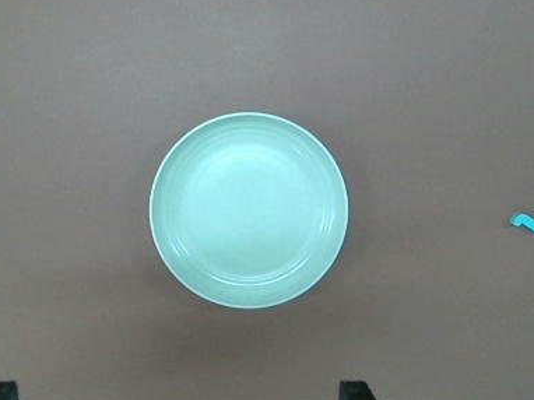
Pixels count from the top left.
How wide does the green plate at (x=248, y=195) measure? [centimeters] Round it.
~20 centimeters.
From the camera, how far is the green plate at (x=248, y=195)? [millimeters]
~559 millimeters.
